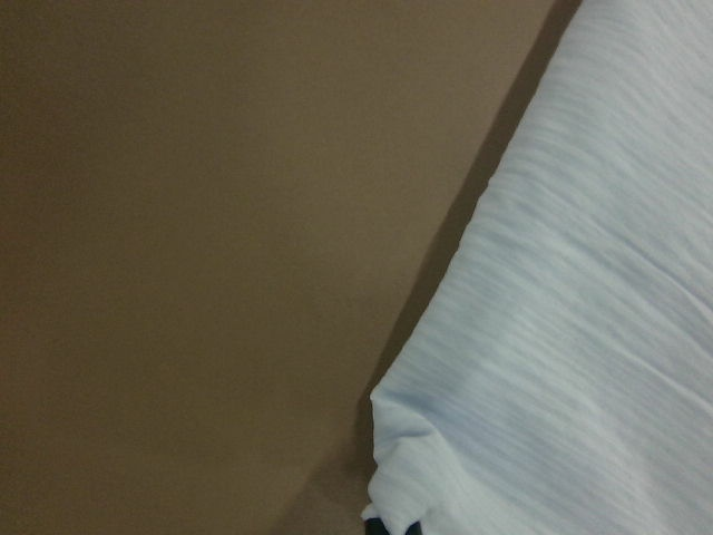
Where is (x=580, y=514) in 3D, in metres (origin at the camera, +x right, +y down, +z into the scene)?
(0.076, 0.083, 0.176)

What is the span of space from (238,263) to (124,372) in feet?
0.163

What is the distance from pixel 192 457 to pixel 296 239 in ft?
0.255

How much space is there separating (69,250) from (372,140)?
4.09 inches

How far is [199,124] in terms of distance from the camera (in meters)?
0.170

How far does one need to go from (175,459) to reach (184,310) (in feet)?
0.156

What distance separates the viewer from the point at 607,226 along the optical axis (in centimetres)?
18.1

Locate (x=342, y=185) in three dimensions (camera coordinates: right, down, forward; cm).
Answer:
(-0.5, -2.9, 17.4)

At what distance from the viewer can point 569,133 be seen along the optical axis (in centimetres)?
18.0

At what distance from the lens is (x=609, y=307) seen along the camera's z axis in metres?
0.181

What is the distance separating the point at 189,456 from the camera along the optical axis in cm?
16.5

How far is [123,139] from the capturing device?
0.167m

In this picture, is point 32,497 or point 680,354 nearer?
point 32,497

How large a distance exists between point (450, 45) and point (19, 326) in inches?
6.66

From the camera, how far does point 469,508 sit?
0.542ft

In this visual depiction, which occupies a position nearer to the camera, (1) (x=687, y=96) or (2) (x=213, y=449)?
(2) (x=213, y=449)

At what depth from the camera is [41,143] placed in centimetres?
16.4

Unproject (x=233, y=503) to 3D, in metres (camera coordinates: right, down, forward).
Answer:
(-0.040, 0.075, 0.166)

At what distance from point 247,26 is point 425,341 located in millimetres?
120

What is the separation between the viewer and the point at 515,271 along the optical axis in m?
0.175
